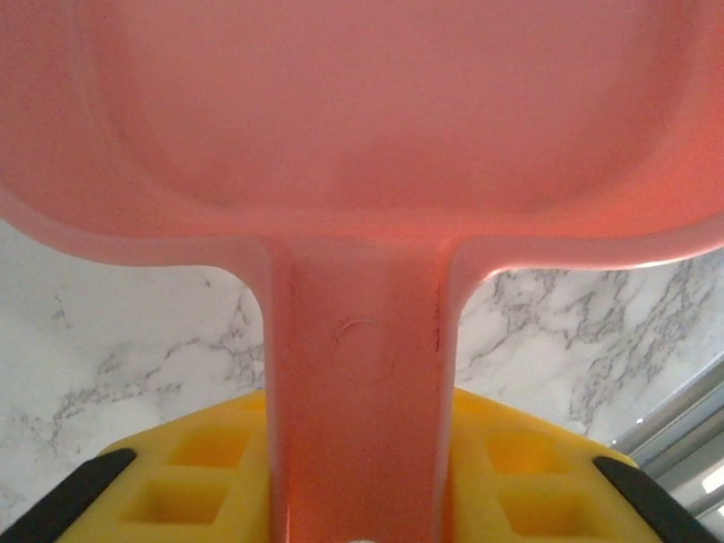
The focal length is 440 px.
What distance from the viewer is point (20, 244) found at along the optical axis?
162mm

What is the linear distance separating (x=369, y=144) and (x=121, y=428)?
179 mm

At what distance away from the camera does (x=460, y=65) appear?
0.10 metres

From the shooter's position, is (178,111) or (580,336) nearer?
(178,111)

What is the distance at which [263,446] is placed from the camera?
6.9 centimetres

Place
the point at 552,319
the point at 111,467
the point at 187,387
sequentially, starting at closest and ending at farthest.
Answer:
the point at 111,467 → the point at 552,319 → the point at 187,387

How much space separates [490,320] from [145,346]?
5.29 inches

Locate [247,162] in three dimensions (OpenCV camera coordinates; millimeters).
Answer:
(-27, -26, 107)

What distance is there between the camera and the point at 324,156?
10.7 centimetres

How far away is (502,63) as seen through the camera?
0.10 meters

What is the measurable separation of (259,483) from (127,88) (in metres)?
0.10

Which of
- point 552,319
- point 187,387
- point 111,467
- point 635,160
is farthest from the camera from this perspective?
point 187,387

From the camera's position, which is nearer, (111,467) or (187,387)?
(111,467)

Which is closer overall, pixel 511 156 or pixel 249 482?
pixel 249 482

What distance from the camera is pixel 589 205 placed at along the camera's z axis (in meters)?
0.10

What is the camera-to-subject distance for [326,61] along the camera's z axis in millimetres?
103

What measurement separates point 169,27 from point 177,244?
7.0 cm

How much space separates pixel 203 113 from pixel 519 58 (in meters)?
0.08

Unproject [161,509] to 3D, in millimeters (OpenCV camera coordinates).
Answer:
(-28, 33, 61)

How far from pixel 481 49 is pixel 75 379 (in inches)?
7.93

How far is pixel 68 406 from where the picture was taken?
199 millimetres

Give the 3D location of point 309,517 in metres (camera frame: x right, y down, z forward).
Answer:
(-0.008, 0.039, 0.069)

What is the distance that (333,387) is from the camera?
2.57 inches
